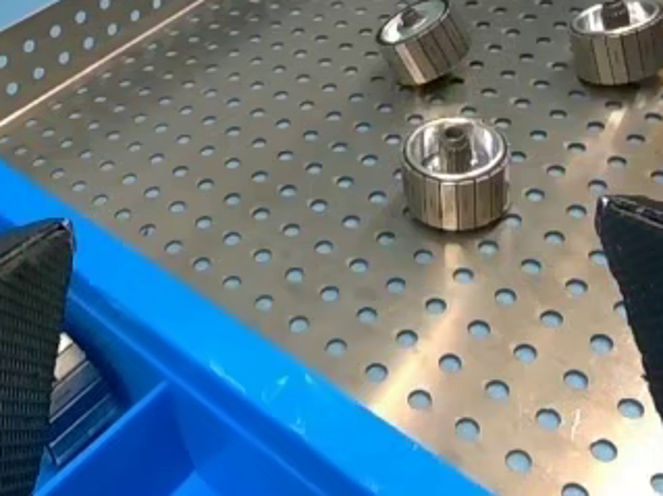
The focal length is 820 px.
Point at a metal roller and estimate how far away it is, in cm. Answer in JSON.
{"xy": [618, 36], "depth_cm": 31.7}
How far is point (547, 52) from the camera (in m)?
0.361
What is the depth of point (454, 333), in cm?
25.3
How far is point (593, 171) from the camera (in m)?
0.297
